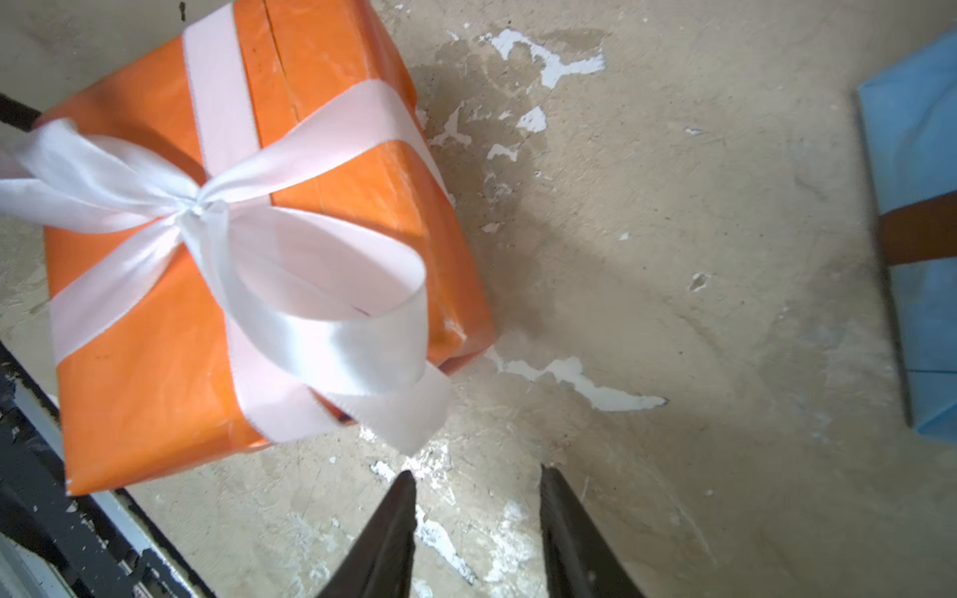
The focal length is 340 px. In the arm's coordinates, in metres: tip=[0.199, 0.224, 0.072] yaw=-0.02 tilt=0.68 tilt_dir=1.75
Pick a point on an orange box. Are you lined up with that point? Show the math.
Orange box: at (151, 416)
Spot straight below the gripper: (498, 443)
Offset right in the image ≈ -0.092 m
Offset up in the image ≈ 0.017 m
Image right, in the arm's axes = (cos(yaw), sin(yaw)) = (cos(-0.02), sin(-0.02)) = (1.000, -0.020)
Image up, in the arm's axes = (-sin(yaw), cos(yaw)) = (0.020, 1.000)
Move = offset right * image right + offset up * image up = -0.092 * (1.000, -0.020) + 0.017 * (0.020, 1.000) = (-0.092, 0.019) m
Target = tip + move = (0.199, 0.224) + (-0.092, 0.019) = (0.107, 0.243) m
Distance to move = sqrt((-0.092)^2 + 0.019^2) = 0.094 m
Lined up (within 0.02 m)? 0.094 >= 0.02, so no
